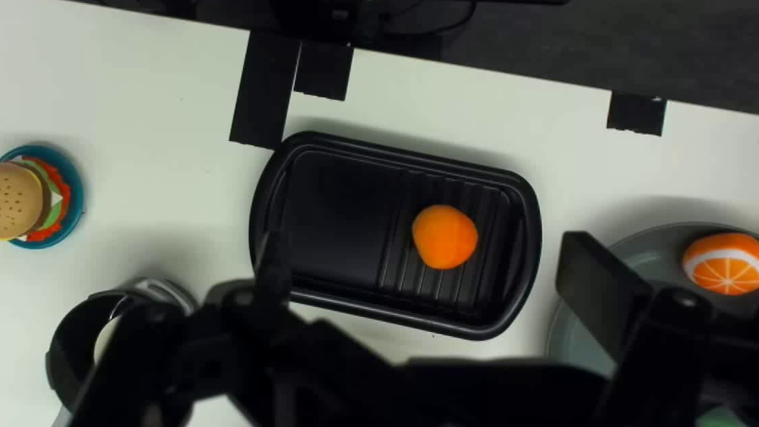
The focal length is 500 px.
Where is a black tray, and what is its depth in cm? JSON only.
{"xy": [343, 191], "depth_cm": 47.9}
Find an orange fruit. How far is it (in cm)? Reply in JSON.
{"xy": [443, 227], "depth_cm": 43.7}
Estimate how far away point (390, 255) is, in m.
0.48
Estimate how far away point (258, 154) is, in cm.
49.0
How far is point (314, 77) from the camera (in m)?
0.49
